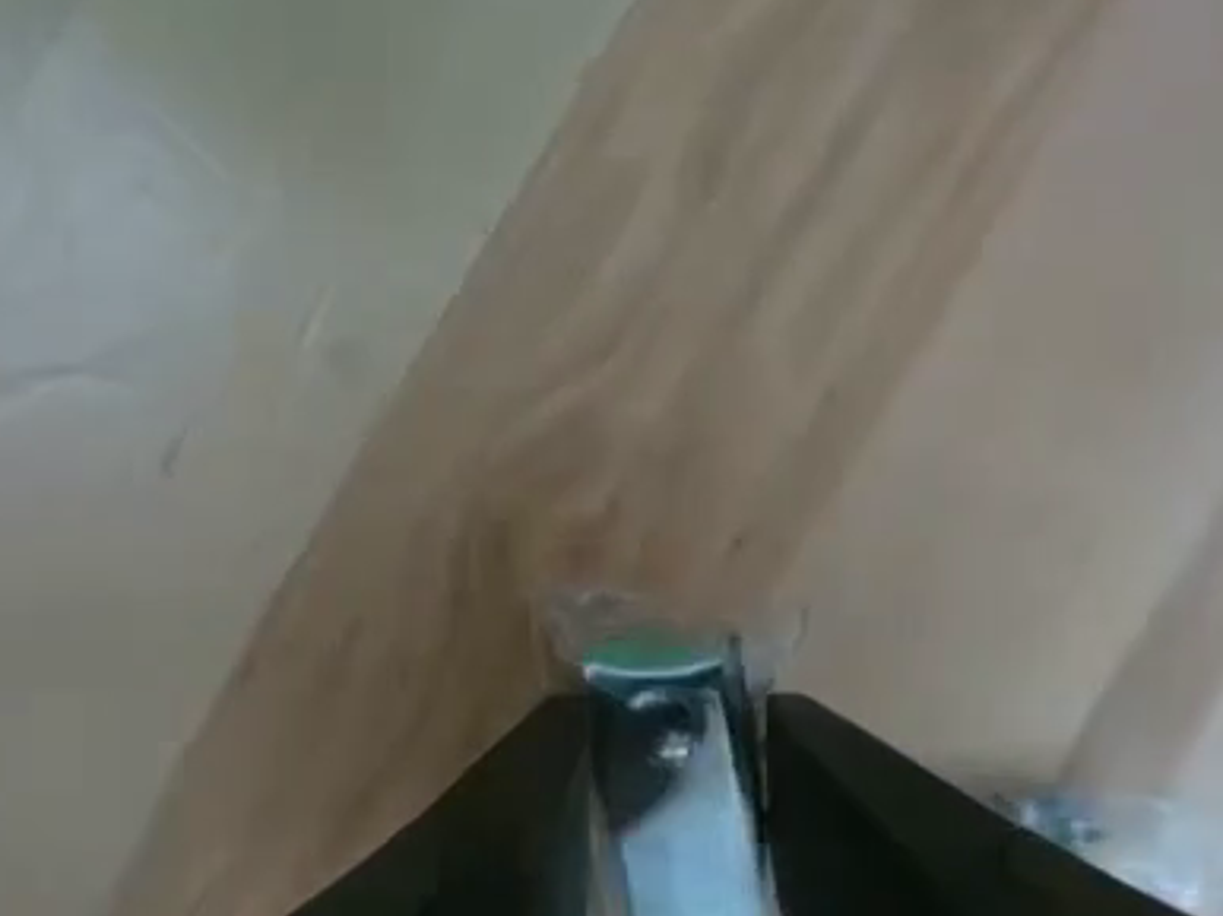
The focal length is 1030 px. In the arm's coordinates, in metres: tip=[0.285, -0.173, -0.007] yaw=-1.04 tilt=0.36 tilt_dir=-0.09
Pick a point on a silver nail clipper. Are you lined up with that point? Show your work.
Silver nail clipper: at (654, 660)
Spot straight below the gripper: (691, 741)
Error right in the picture ≈ -0.005 m
Error up in the picture ≈ 0.010 m
Picture right, in the arm's axes = (cos(yaw), sin(yaw)) = (cos(-1.04), sin(-1.04)) = (0.506, -0.862)
Picture up, in the arm's axes = (-sin(yaw), cos(yaw)) = (0.862, 0.506)
Move = error right × picture right + error up × picture up = -0.005 × (0.506, -0.862) + 0.010 × (0.862, 0.506) = (0.006, 0.009) m
New position = tip + move = (0.285, -0.173) + (0.006, 0.009) = (0.291, -0.164) m
Length of the move = √(0.006² + 0.009²) = 0.011 m
Lined up (within 0.02 m)? 0.011 < 0.02, so yes
